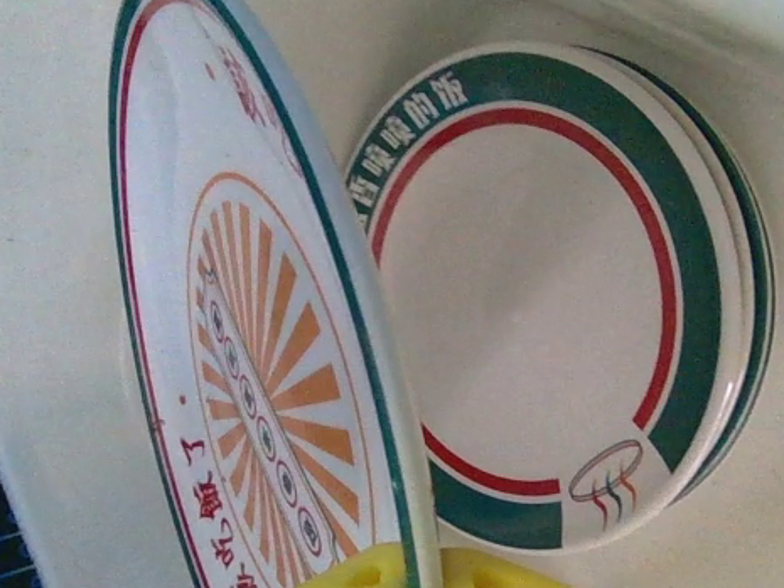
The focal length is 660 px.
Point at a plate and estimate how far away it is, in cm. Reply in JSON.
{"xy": [543, 213], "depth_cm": 21.7}
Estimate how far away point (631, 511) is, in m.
0.206
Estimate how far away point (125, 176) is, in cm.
18.5
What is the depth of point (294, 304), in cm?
13.4
